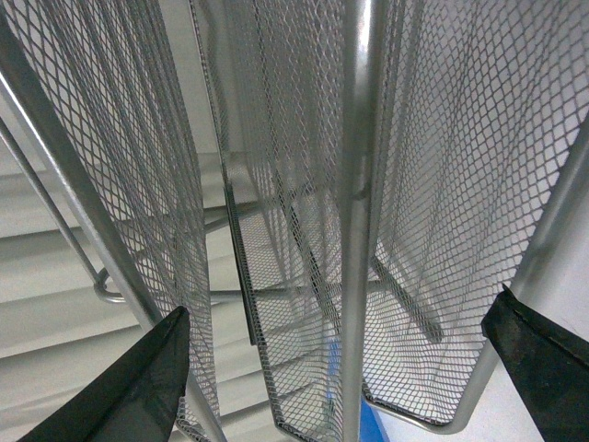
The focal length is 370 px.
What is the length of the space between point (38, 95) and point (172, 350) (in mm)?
62

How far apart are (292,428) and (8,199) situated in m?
0.354

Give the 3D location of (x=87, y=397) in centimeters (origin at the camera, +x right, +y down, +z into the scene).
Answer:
(-3.8, 3.2, 6.7)

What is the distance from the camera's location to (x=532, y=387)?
84 mm

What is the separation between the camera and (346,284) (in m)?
0.093

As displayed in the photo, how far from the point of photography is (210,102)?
38.2 centimetres

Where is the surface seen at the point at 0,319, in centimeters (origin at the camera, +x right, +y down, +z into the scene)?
(-36.9, 11.7, 45.5)

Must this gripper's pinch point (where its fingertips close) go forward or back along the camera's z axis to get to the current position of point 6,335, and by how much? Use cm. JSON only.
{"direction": "forward", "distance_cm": 36.4}

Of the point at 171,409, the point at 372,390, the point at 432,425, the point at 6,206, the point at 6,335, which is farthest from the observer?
the point at 6,335

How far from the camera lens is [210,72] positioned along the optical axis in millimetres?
360

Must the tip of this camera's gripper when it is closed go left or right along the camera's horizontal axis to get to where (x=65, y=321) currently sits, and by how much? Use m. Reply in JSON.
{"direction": "left", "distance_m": 0.306}

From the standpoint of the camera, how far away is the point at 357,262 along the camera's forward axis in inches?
3.48

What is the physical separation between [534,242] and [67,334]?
0.552 m

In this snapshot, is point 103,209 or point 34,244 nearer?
point 103,209

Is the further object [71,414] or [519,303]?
[519,303]

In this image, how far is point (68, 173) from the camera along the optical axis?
0.080m

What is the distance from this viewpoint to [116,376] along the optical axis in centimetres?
7.2

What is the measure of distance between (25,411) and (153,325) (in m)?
0.629

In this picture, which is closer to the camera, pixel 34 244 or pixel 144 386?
pixel 144 386

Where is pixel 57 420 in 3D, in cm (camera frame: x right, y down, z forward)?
(-4.1, 3.4, 6.3)

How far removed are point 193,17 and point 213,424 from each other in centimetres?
33.3

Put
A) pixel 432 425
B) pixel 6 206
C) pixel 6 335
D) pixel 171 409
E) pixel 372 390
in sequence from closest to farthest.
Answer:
pixel 171 409 → pixel 432 425 → pixel 372 390 → pixel 6 206 → pixel 6 335

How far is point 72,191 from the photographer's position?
3.21 inches

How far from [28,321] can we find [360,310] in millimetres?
521

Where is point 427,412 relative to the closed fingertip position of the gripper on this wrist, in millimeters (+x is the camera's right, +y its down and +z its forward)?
(55, 67, 72)

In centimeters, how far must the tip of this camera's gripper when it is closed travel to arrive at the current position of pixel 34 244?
41.8

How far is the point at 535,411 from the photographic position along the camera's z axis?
8.4 cm
